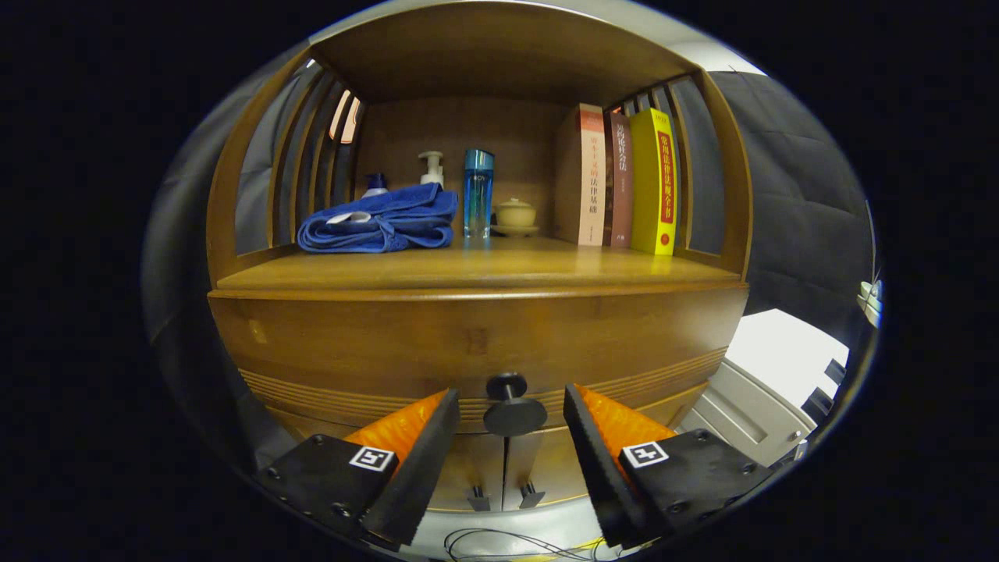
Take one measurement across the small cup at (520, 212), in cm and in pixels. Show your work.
Actual span ≈ 7.2 cm
Edge pixels: (496, 212), (535, 212)
Apparent span = 535 - 496 = 39 px
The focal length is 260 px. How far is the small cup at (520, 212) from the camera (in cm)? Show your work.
Depth = focal length · actual span / apparent span = 260 · 7.2 / 39 = 48.0 cm
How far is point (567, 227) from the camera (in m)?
0.428
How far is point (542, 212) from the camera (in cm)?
52.6
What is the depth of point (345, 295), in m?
0.124
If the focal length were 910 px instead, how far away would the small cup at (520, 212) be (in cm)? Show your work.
Depth = focal length · actual span / apparent span = 910 · 7.2 / 39 = 168.0 cm
